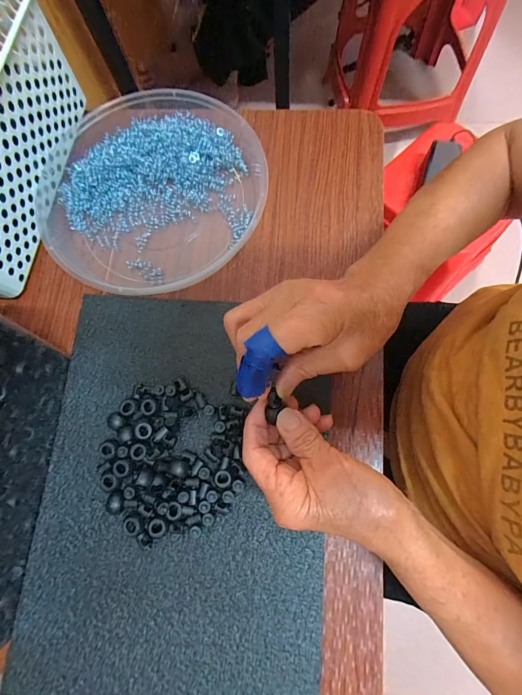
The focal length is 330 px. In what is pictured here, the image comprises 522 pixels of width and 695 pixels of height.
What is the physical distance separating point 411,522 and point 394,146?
43.60 inches

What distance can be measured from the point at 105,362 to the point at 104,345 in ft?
0.06

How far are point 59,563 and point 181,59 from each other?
117.5 cm

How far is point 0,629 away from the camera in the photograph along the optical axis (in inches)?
10.49

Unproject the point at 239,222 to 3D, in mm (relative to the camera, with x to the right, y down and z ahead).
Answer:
(-23, -131, 349)

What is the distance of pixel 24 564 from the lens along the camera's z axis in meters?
0.29

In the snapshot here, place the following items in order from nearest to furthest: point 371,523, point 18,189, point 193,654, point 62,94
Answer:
point 371,523, point 193,654, point 18,189, point 62,94

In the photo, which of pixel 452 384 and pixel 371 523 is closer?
pixel 371 523

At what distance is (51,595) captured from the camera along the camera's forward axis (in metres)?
0.28

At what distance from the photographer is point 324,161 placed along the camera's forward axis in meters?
0.37

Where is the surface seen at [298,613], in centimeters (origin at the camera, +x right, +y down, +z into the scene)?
(2.9, 20.8, 25.9)

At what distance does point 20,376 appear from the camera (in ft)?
0.86

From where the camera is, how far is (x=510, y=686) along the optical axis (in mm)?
210

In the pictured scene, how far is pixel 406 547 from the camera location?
20.1cm

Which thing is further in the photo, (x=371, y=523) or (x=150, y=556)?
(x=150, y=556)

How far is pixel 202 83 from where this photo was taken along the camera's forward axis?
980 millimetres

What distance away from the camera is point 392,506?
201mm

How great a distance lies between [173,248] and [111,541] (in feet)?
0.93

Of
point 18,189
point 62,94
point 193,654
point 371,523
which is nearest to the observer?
point 371,523

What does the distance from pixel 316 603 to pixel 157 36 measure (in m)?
1.23

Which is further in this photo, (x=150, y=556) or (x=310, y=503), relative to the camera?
(x=150, y=556)

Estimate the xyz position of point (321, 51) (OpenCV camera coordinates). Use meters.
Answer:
(0.204, -1.005, 1.125)

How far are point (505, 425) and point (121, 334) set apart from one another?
33.6cm
